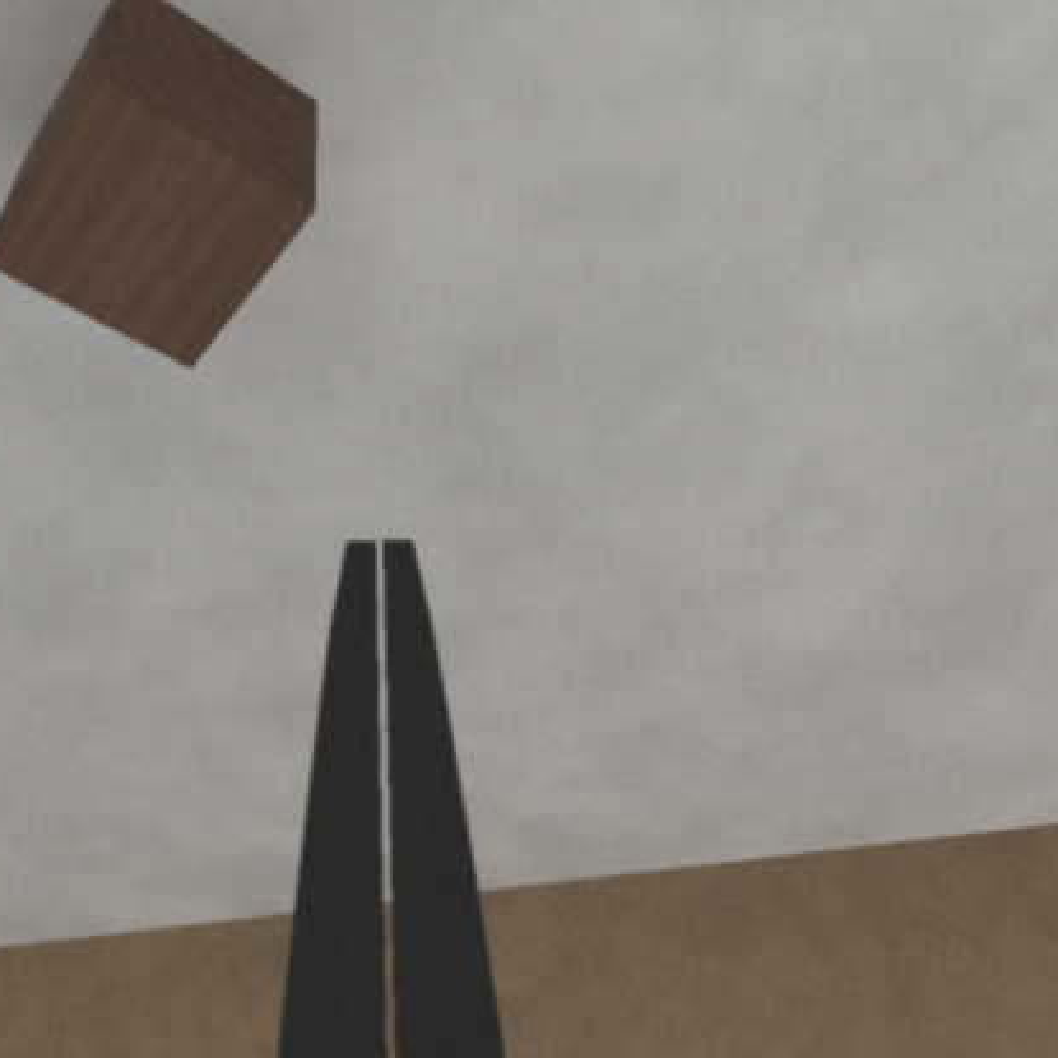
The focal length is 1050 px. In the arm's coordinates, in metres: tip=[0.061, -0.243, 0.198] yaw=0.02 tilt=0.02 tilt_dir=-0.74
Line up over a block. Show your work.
Block: pixel (159, 179)
Where the gripper would land: (358, 77)
Offset right in the picture ≈ -0.038 m
Offset up in the picture ≈ 0.003 m
Picture right, in the arm's axes = (cos(yaw), sin(yaw)) = (cos(0.02), sin(0.02)) = (1.000, 0.020)
Picture up, in the arm's axes = (-sin(yaw), cos(yaw)) = (-0.020, 1.000)
Move = offset right × picture right + offset up × picture up = -0.038 × (1.000, 0.020) + 0.003 × (-0.020, 1.000) = (-0.038, 0.002) m
New position = tip + move = (0.061, -0.243) + (-0.038, 0.002) = (0.023, -0.241) m
Length of the move = √((-0.038)² + 0.002²) = 0.038 m
Lined up already (within 0.02 m)? 0.038 ≥ 0.02, so no
